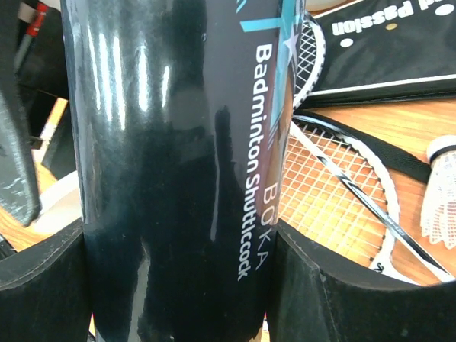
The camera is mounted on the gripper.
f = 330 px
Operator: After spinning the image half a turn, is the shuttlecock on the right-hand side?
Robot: no
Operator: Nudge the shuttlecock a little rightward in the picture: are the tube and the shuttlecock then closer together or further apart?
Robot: further apart
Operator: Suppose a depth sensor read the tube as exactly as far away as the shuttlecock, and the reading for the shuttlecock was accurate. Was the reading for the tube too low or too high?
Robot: too high
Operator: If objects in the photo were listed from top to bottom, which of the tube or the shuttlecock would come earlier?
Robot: the tube
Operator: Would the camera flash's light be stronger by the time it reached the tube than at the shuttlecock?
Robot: yes
